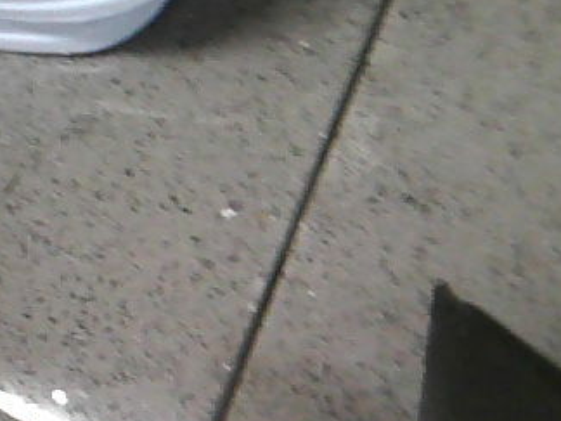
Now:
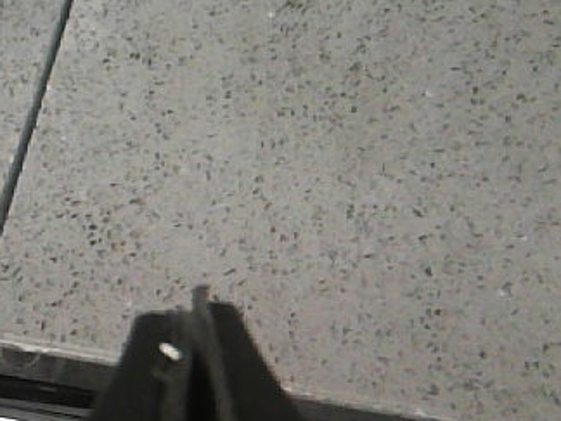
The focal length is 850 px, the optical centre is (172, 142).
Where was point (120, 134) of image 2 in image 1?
[377, 300]
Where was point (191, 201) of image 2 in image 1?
hidden
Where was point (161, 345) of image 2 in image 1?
on the gripper
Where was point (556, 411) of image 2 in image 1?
out of view
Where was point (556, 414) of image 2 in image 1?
out of view
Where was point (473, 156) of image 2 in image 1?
out of view
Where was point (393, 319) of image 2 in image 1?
out of view
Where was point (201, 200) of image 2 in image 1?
hidden
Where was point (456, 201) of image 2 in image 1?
out of view
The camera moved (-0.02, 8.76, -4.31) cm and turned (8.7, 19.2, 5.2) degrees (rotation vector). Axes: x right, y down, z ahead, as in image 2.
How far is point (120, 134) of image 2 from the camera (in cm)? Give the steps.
In image 1: (377, 300)
Lens distortion: small
With the camera's turn undone = (377, 300) rotated by (-8.7, -19.2, -5.2) degrees = (110, 426)
Parallax in y = 426 − 134 = 292 px
Pixels from centre = 426 − 142 = 284 px
Depth = (focal length × move down − pixels from centre × move ahead) ÷ parallax = (850 × 8.76 − 284 × (-4.31)) ÷ 292 = (7446 − (-1224.04)) ÷ 292 = 8670.04 ÷ 292 = 29.7 cm
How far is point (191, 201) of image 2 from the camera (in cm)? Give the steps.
In image 1: hidden, so can't triangulate
Depth ≈ 28.2 cm
